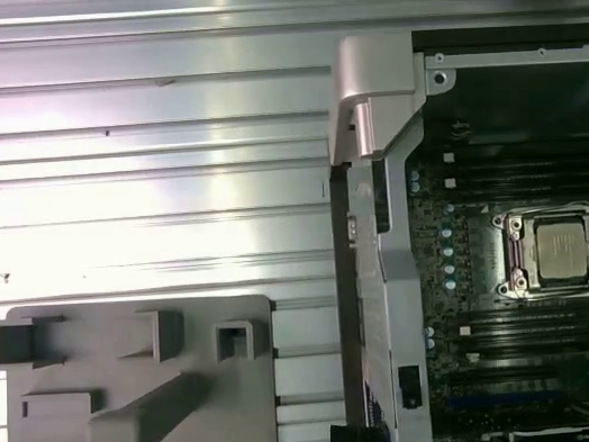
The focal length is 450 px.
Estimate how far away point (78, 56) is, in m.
0.377
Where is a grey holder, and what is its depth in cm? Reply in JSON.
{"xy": [139, 382], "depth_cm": 36.1}
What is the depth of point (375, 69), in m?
0.211
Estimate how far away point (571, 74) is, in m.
0.236
